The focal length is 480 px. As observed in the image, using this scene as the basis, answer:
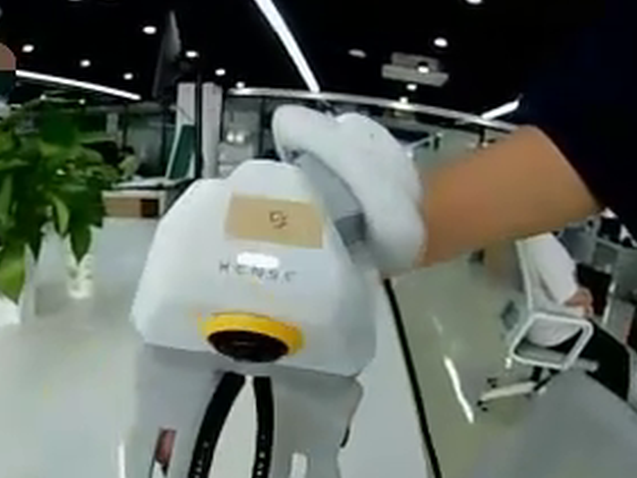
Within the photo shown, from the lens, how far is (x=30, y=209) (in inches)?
21.74

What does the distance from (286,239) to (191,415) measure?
0.081m

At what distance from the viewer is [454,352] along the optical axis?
9.731 feet

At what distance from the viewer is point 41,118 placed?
59.9 centimetres

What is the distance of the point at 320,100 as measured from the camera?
223.65 inches

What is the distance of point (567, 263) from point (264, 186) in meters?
2.192

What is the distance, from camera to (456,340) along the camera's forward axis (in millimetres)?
3180

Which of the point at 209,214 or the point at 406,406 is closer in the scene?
the point at 209,214

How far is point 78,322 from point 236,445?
384 millimetres

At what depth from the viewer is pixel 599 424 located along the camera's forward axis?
26.2 cm

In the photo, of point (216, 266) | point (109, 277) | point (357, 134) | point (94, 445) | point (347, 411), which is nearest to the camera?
point (216, 266)

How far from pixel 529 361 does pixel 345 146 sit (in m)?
2.110

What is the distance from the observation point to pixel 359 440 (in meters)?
0.440

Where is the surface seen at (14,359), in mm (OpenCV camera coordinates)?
(-379, 138, 499)

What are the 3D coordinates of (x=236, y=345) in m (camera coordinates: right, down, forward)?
(-0.022, 0.029, 0.125)

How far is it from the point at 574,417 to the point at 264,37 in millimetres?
5158

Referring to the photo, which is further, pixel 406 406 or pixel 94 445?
pixel 406 406

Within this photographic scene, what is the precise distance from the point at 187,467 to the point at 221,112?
228.94 inches

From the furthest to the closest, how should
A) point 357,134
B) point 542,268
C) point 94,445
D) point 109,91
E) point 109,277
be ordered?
point 109,91
point 542,268
point 109,277
point 94,445
point 357,134

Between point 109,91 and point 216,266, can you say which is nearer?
point 216,266

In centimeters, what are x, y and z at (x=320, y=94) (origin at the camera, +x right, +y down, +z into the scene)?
(9.2, -176.1, 564.2)

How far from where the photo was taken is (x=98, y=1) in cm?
376.6

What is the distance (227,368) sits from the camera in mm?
162
